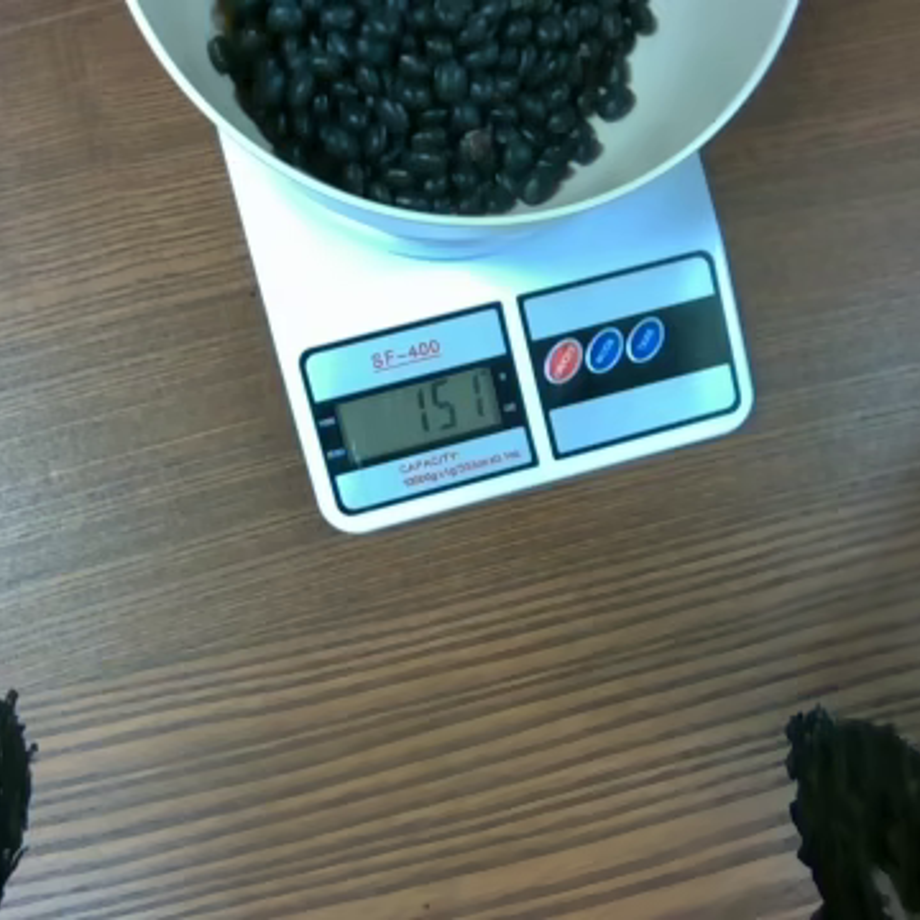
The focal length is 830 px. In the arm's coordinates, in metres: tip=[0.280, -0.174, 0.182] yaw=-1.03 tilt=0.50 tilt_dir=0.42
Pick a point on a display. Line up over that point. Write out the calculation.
Display: pixel (433, 410)
Going straight down, the gripper lands at: (393, 581)
Gap right in the image ≈ 0.012 m
Gap up in the image ≈ 0.057 m
Image right, in the arm's axes = (cos(yaw), sin(yaw)) = (cos(-1.03), sin(-1.03)) = (0.515, -0.857)
Image up, in the arm's axes = (-sin(yaw), cos(yaw)) = (0.857, 0.515)
Move = gap right × image right + gap up × image up = 0.012 × (0.515, -0.857) + 0.057 × (0.857, 0.515) = (0.055, 0.019) m
Target = tip + move = (0.280, -0.174) + (0.055, 0.019) = (0.335, -0.155) m
Distance to move = √(0.055² + 0.019²) = 0.058 m
Lined up before moving (within 0.02 m)? 0.058 ≥ 0.02, so no
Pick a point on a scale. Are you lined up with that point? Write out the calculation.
Scale: pixel (494, 371)
Going straight down, the gripper lands at: (393, 581)
Gap right in the image ≈ 0.032 m
Gap up in the image ≈ 0.069 m
Image right, in the arm's axes = (cos(yaw), sin(yaw)) = (cos(-1.03), sin(-1.03)) = (0.515, -0.857)
Image up, in the arm's axes = (-sin(yaw), cos(yaw)) = (0.857, 0.515)
Move = gap right × image right + gap up × image up = 0.032 × (0.515, -0.857) + 0.069 × (0.857, 0.515) = (0.076, 0.008) m
Target = tip + move = (0.280, -0.174) + (0.076, 0.008) = (0.356, -0.166) m
Distance to move = √(0.076² + 0.008²) = 0.076 m
Lined up (within 0.02 m)? 0.076 ≥ 0.02, so no
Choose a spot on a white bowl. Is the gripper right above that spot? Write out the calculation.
White bowl: pixel (698, 62)
Going straight down, the gripper lands at: (393, 581)
Gap right in the image ≈ 0.079 m
Gap up in the image ≈ 0.145 m
Image right, in the arm's axes = (cos(yaw), sin(yaw)) = (cos(-1.03), sin(-1.03)) = (0.515, -0.857)
Image up, in the arm's axes = (-sin(yaw), cos(yaw)) = (0.857, 0.515)
Move = gap right × image right + gap up × image up = 0.079 × (0.515, -0.857) + 0.145 × (0.857, 0.515) = (0.165, 0.007) m
Target = tip + move = (0.280, -0.174) + (0.165, 0.007) = (0.445, -0.167) m
Distance to move = √(0.165² + 0.007²) = 0.165 m
Lined up (within 0.02 m)? 0.165 ≥ 0.02, so no
